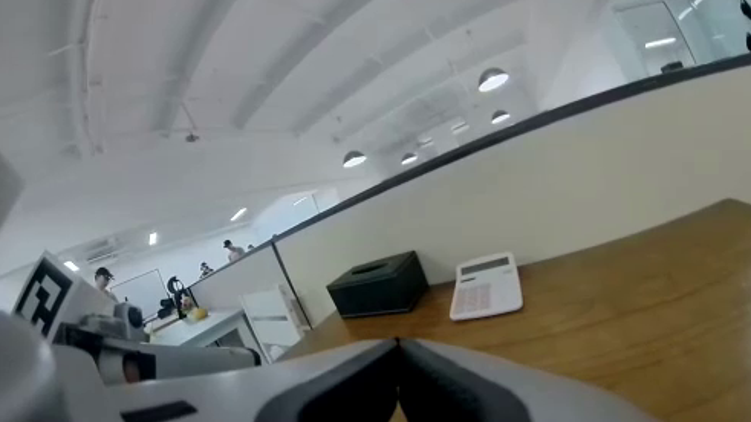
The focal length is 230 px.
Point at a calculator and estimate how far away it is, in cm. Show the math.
Position in the image: (490, 286)
Opposite edges: (455, 290), (519, 281)
Span in pixels = √((519 − 455)² + (290 − 281)²) = 65 px
Actual span ≈ 11.4 cm
Distance from the camera = focal length × actual span / span in pixels = 230 × 11.4 / 65 = 40.3 cm
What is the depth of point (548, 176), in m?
0.39
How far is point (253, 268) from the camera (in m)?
0.92
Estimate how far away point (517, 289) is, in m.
0.34
